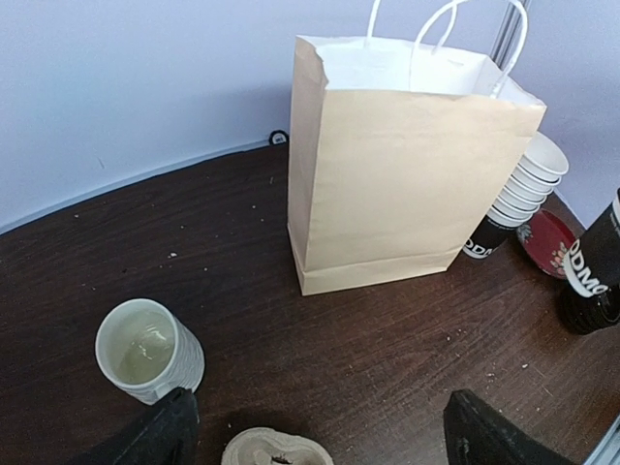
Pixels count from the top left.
Of the surface at (513,153) and the surface at (580,99), which has the smaller depth? The surface at (513,153) is closest.
Checking: how far is the surface at (237,377) from my camera right now? Looks like 335 mm.
Could you check which is nearer to the camera, the surface at (203,169) or the surface at (100,77)? Going with the surface at (100,77).
